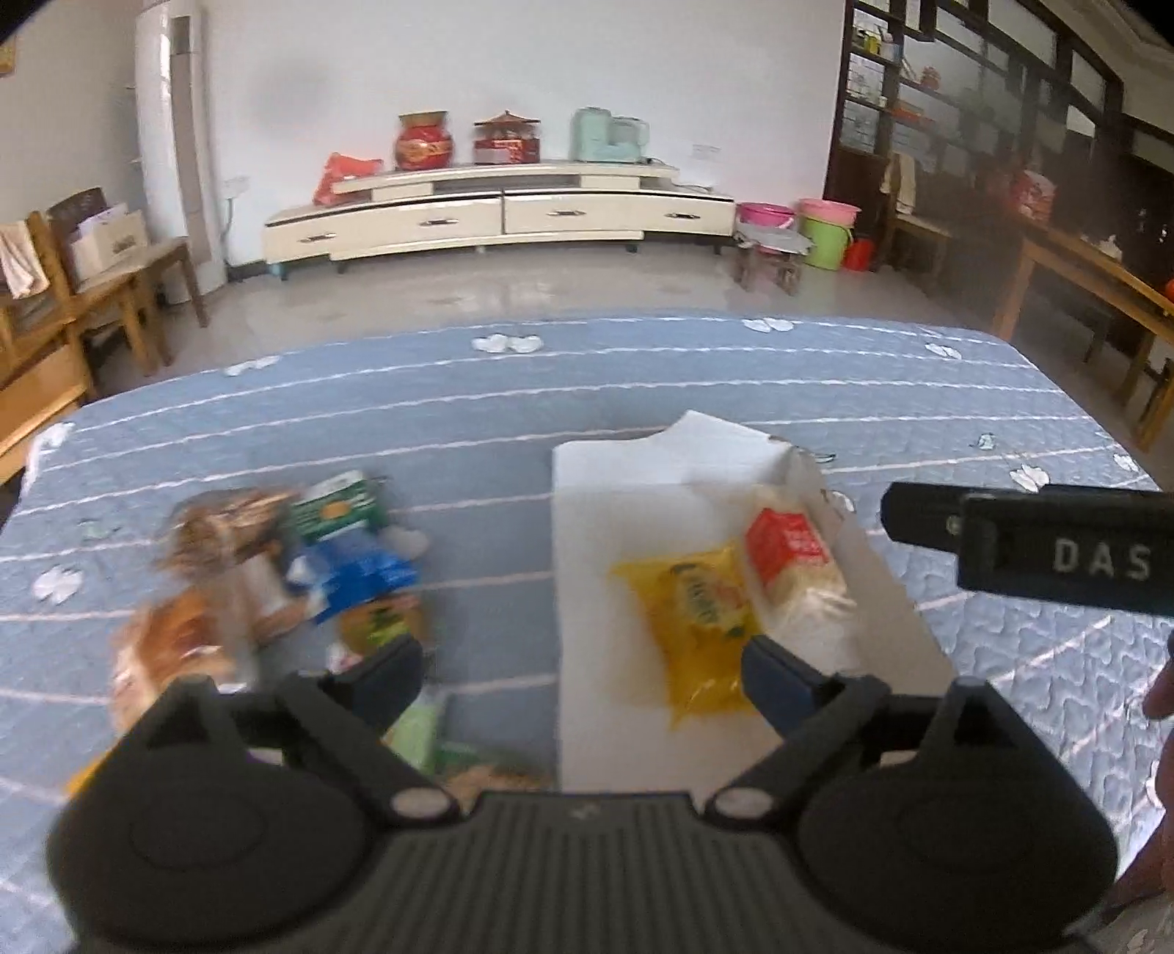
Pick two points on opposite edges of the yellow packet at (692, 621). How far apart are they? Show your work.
Real size: about 7.6 cm
Edge pixels: (674, 558), (720, 713)
Size in pixels = sqrt((720 - 674)^2 + (713 - 558)^2) = 162 px
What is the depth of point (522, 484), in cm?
35.8
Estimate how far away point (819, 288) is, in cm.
224.6
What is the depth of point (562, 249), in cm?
241.5
